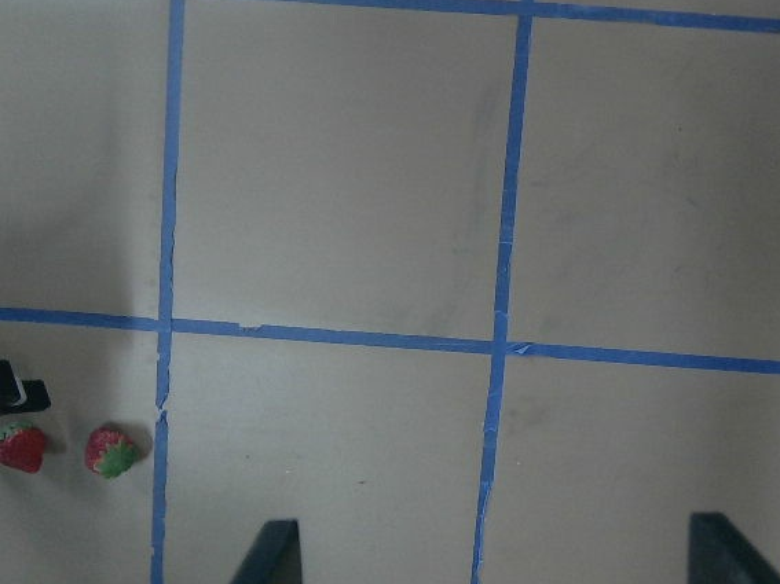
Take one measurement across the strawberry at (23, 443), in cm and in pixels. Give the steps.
Physical size ≈ 3.4 cm
Opposite edges: (23, 422), (23, 470)
Size in the image = 470 - 422 = 48 px
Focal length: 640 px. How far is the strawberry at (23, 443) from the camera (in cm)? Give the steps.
Depth = focal length * physical size / size in the image = 640 * 3.4 / 48 = 45.3 cm
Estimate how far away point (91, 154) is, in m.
0.452
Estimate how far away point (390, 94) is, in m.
0.445
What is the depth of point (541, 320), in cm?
46.1
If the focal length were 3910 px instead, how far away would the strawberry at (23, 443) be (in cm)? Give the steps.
Depth = focal length * physical size / size in the image = 3910 * 3.4 / 48 = 277.0 cm
